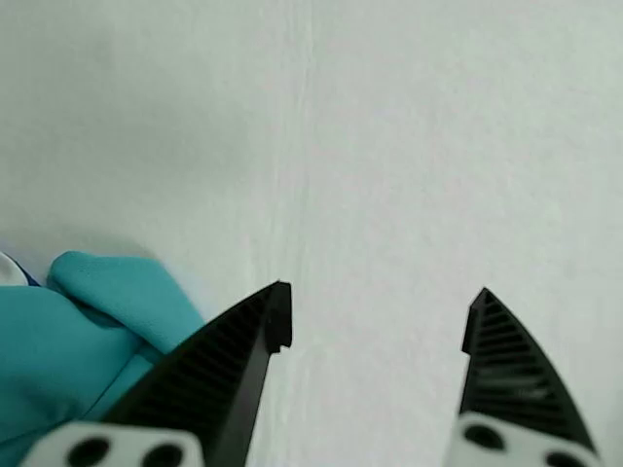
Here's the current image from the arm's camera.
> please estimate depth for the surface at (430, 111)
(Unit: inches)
Around 9.3 in.
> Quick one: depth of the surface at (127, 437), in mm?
It's roughly 72 mm from the lens.
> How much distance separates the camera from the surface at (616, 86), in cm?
Approximately 22.9 cm.
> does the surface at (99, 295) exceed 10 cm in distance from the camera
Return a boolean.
true
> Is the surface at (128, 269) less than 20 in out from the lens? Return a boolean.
true
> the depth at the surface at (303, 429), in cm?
The depth is 24.8 cm.
